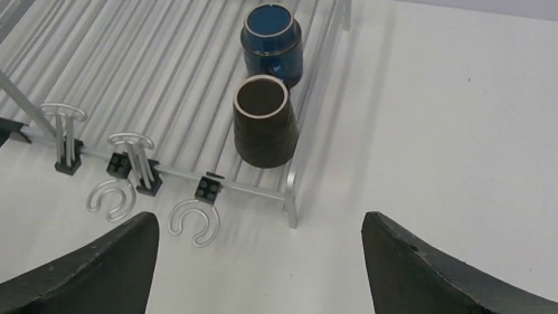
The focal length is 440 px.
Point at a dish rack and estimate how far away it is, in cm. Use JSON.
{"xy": [105, 48], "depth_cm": 60.9}
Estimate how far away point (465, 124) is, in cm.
51.4
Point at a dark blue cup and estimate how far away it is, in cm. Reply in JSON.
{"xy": [272, 35], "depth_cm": 43.1}
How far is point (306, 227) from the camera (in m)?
0.47
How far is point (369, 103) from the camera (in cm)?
53.7
